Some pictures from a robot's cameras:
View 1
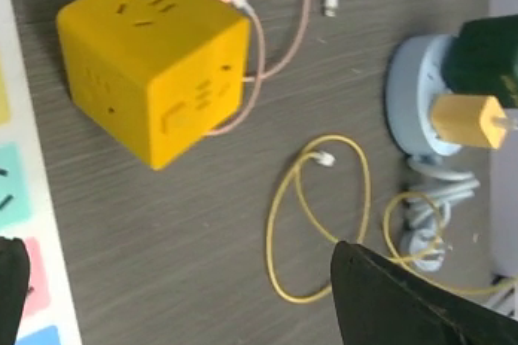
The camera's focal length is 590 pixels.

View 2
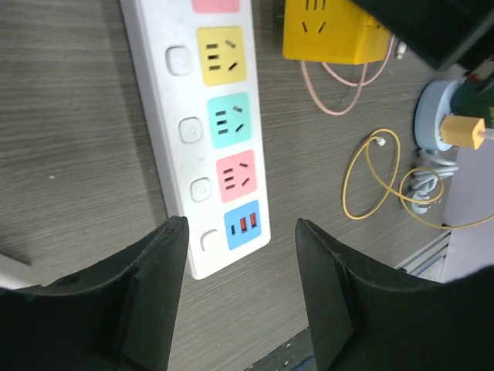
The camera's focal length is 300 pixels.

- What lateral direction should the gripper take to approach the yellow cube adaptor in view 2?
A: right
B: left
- A: right
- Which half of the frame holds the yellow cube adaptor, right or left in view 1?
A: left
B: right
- A: left
